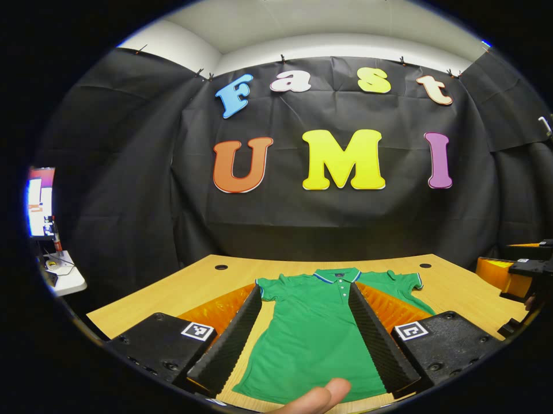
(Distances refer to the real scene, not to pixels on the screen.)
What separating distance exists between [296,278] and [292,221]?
0.853 ft

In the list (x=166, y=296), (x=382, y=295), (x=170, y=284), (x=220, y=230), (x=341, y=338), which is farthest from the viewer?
(x=220, y=230)

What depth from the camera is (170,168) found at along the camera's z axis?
87.2cm

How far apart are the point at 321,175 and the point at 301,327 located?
24.18 inches

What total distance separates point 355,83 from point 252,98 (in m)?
0.556

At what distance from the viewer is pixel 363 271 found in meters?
0.572

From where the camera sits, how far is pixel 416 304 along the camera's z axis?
0.290m

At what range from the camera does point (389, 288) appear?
1.340ft

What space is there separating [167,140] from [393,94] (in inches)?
48.65

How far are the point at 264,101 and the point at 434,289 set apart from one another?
3.791ft

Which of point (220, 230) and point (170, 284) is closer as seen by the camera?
point (170, 284)

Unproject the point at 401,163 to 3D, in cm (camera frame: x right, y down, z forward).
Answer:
(50.2, -21.4, 60.6)

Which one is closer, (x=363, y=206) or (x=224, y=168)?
(x=363, y=206)

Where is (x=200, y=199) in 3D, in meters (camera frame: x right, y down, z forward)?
(-0.369, -0.044, 0.840)

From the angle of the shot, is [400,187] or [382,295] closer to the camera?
[382,295]

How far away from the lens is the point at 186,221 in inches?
34.08

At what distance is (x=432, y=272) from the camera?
42.6 centimetres

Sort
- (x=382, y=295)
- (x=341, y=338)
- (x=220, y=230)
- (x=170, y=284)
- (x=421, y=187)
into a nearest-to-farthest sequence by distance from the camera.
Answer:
(x=382, y=295), (x=341, y=338), (x=170, y=284), (x=421, y=187), (x=220, y=230)

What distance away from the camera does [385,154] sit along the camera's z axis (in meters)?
0.634

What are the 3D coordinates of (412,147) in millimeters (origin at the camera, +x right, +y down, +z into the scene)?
(563, -300, 586)

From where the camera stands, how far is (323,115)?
72.9 centimetres

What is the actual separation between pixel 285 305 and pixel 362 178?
58.1 cm

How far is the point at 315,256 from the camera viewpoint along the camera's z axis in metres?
0.734
